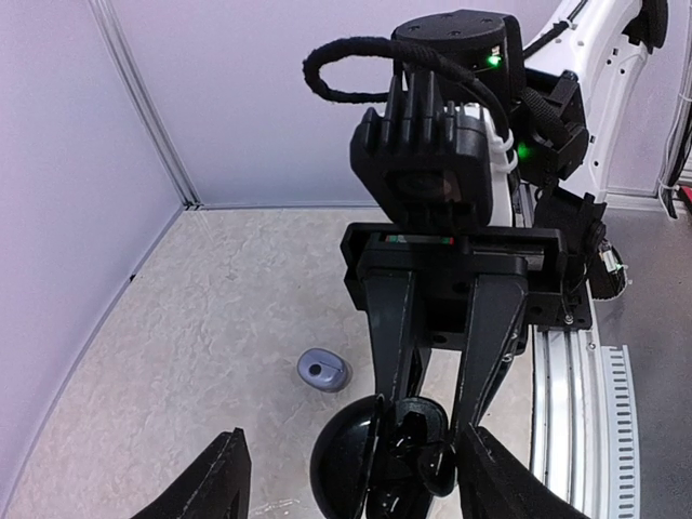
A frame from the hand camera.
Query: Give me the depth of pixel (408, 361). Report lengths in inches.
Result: 5.5
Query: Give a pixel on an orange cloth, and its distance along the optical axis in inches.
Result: orange cloth not visible
